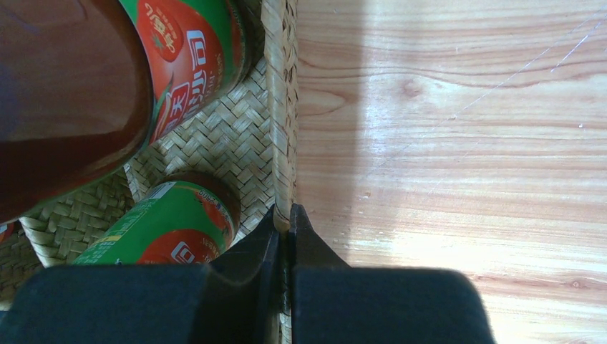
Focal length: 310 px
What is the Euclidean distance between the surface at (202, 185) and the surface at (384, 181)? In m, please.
0.096
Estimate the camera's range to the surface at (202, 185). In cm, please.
15.8
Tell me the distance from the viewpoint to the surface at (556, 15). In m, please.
0.123
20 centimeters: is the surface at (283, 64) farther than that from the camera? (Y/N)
N.
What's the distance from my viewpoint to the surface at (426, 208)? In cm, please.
17.0
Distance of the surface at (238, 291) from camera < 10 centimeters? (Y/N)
Y.
